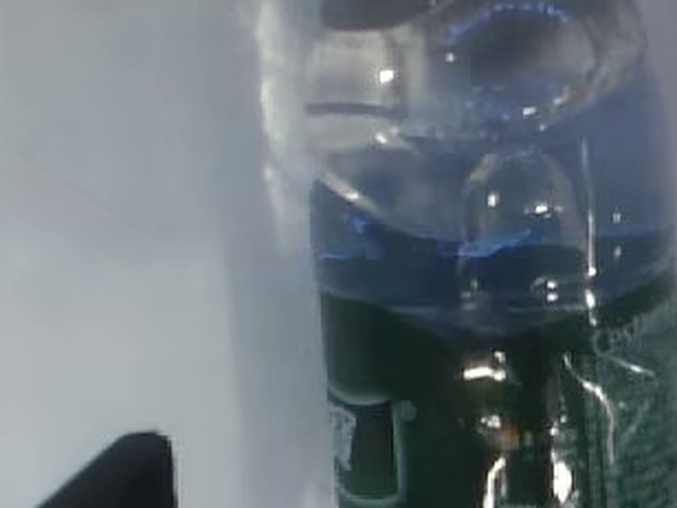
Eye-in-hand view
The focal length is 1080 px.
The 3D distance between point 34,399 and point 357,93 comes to 97 mm.
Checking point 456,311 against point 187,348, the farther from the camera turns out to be point 187,348.
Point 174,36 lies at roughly 204 mm from the camera.
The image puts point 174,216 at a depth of 210 mm.
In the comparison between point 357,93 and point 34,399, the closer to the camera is point 357,93.
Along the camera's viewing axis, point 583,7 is 156 mm out.
